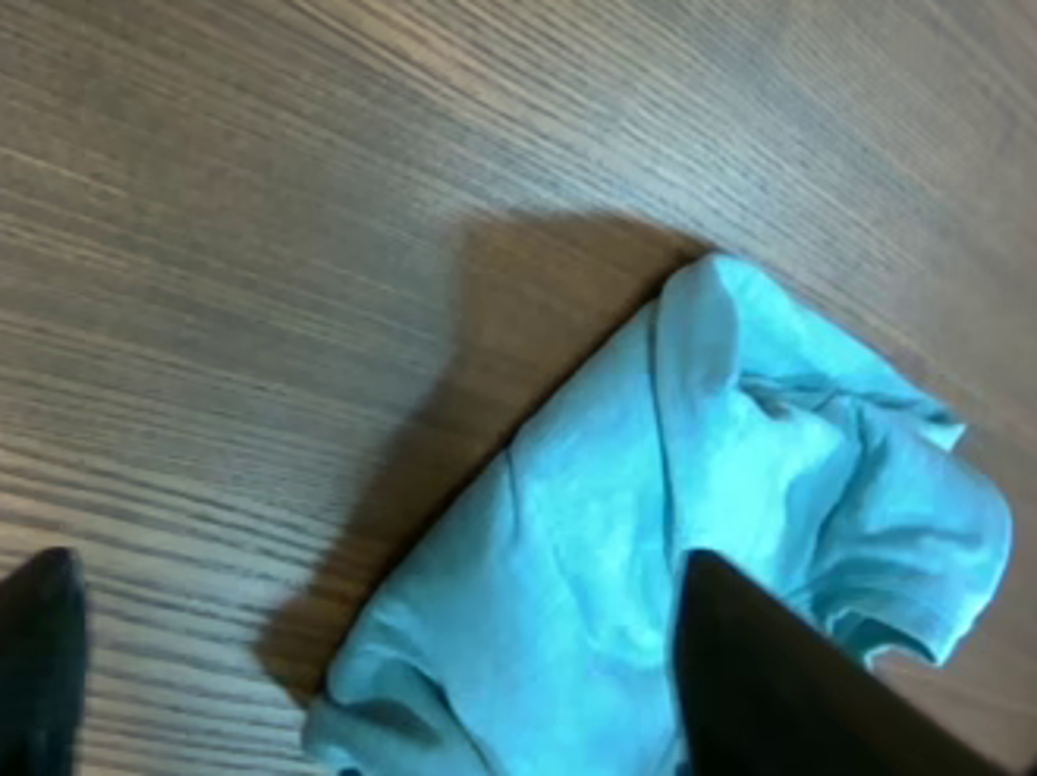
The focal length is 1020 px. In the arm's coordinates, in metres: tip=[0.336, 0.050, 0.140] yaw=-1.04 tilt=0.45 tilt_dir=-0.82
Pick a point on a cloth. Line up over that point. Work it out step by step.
Cloth: at (740, 441)
Going straight down, the gripper lands at: (88, 162)
Offset right in the image: about 0.182 m
Offset up in the image: about -0.103 m
Image right, in the arm's axes = (cos(yaw), sin(yaw)) = (cos(-1.04), sin(-1.04)) = (0.506, -0.862)
Image up, in the arm's axes = (-sin(yaw), cos(yaw)) = (0.862, 0.506)
Move = offset right * image right + offset up * image up = 0.182 * (0.506, -0.862) + (-0.103) * (0.862, 0.506) = (0.003, -0.209) m
Target = tip + move = (0.336, 0.050) + (0.003, -0.209) = (0.339, -0.159) m
Distance to move = sqrt(0.003^2 + (-0.209)^2) = 0.209 m
Lined up already (within 0.02 m)? 0.209 >= 0.02, so no
